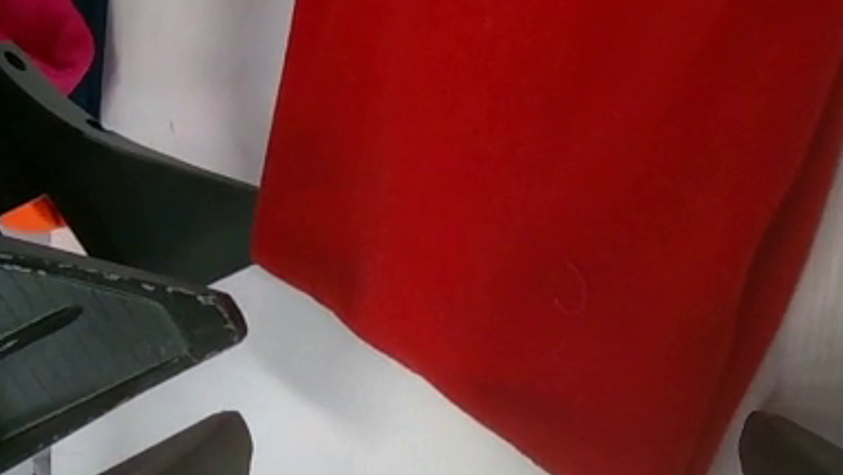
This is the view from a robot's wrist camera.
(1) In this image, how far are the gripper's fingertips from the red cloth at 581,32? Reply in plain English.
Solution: From the end effector fingertips to the red cloth at 581,32 it is 7.9 centimeters.
